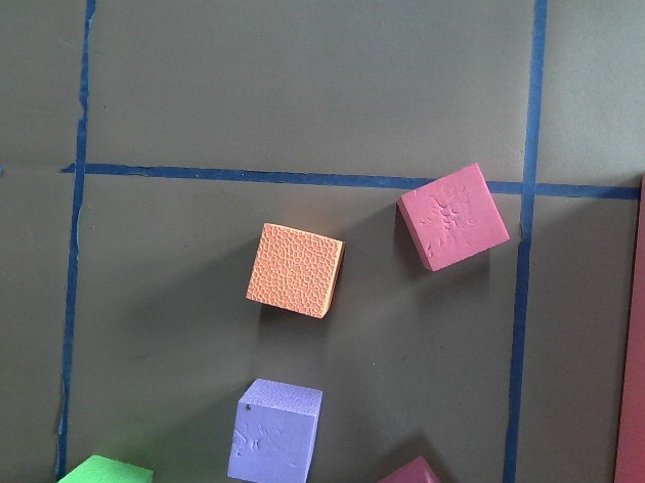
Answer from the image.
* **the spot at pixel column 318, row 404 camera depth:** 38.1cm
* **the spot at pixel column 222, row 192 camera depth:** 42.3cm
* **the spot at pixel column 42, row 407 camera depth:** 44.2cm
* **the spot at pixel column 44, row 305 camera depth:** 44.1cm
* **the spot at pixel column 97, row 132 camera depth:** 43.6cm
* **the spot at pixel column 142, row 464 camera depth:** 43.1cm
